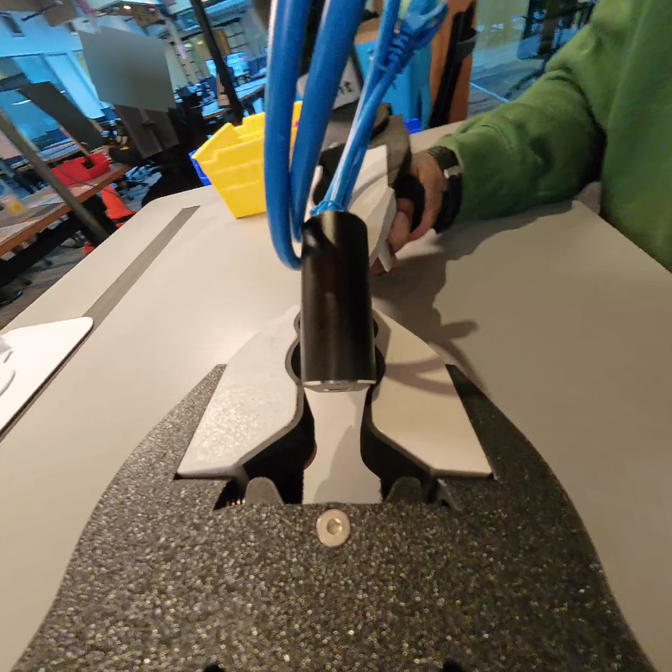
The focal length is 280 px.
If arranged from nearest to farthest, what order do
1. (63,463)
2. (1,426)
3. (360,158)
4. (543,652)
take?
(543,652) < (360,158) < (63,463) < (1,426)

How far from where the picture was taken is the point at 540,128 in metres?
0.253

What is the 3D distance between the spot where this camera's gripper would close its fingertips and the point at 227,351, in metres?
0.161

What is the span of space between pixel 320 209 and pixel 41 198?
2639 millimetres

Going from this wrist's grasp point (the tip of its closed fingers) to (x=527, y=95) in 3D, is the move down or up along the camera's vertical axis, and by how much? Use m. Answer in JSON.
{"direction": "up", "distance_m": 0.223}

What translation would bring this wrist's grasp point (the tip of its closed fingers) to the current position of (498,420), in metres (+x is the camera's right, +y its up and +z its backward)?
(0.043, -0.032, 0.069)

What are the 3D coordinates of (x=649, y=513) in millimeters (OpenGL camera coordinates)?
(143, -81, -128)

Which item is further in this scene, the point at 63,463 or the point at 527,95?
the point at 527,95

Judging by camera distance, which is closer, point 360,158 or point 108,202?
point 360,158

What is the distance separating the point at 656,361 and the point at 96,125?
3.418m

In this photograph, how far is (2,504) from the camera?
0.209 metres

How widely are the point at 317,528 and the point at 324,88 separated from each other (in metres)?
0.089

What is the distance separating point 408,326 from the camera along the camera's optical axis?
0.779 feet

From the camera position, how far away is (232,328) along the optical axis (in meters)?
0.289

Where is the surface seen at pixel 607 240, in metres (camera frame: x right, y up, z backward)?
(0.241, 0.084, -0.251)

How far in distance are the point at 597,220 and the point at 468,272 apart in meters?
0.137

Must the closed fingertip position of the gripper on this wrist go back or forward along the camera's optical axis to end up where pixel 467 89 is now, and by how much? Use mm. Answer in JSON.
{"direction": "forward", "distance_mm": 1194}

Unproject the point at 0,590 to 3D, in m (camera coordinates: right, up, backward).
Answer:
(-0.201, -0.152, -0.169)

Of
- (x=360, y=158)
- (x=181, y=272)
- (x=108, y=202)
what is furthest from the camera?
(x=108, y=202)

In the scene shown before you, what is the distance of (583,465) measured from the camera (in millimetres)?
146

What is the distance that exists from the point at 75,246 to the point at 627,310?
16.036 feet

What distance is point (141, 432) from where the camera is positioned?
8.85 inches

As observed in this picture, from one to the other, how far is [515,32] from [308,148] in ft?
18.275

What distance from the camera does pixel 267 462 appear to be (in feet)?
0.217

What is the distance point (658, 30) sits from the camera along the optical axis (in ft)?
0.615

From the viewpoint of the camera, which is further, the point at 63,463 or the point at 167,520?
the point at 63,463

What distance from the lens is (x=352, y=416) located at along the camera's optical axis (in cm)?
19.3
